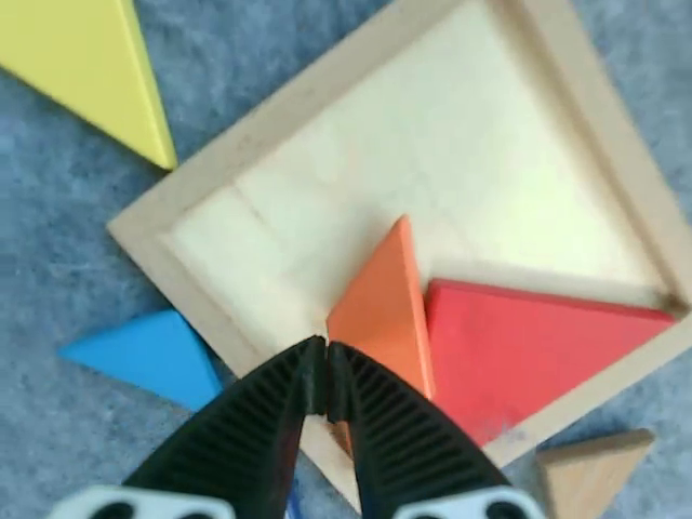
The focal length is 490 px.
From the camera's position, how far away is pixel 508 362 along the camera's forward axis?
134 millimetres

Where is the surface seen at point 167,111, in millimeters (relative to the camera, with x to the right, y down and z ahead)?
(-48, -37, 122)

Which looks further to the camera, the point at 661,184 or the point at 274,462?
the point at 661,184

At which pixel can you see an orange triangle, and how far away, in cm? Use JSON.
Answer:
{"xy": [384, 308], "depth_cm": 12.5}

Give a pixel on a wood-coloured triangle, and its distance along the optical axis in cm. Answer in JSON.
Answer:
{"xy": [589, 471], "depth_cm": 14.6}

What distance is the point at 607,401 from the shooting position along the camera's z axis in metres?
0.150

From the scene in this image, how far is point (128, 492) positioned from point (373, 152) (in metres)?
0.091

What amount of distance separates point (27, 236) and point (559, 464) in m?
0.162

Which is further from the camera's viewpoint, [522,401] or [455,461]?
[522,401]

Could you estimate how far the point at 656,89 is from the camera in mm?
128

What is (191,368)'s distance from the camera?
0.428ft

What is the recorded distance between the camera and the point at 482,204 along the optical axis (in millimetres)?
131

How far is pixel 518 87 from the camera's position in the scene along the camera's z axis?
12.4 centimetres

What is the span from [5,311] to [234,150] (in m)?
0.078

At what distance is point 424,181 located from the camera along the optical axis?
12.9cm

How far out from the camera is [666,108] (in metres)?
0.129

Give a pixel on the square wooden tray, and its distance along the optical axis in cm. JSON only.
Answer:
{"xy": [216, 163], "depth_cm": 11.9}

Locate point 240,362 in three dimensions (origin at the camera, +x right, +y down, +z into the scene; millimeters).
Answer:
(-32, 28, 131)

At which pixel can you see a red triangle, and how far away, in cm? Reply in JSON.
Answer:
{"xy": [530, 346], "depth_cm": 13.4}

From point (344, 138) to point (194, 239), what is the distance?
4.7 centimetres

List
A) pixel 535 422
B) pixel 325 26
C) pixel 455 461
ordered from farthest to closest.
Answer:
pixel 535 422, pixel 325 26, pixel 455 461
